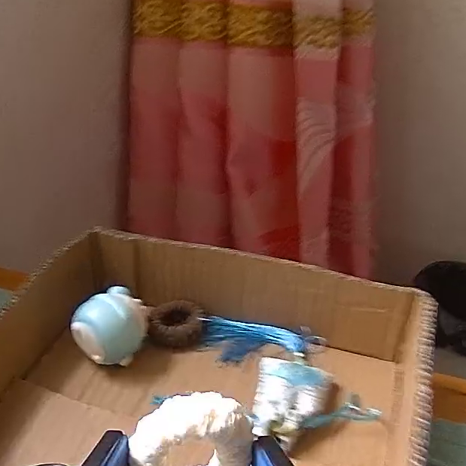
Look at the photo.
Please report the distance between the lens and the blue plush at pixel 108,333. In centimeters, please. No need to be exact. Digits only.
35
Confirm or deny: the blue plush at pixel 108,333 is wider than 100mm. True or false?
false
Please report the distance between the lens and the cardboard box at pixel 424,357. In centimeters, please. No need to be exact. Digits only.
30
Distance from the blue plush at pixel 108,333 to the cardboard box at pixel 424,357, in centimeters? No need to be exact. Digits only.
19
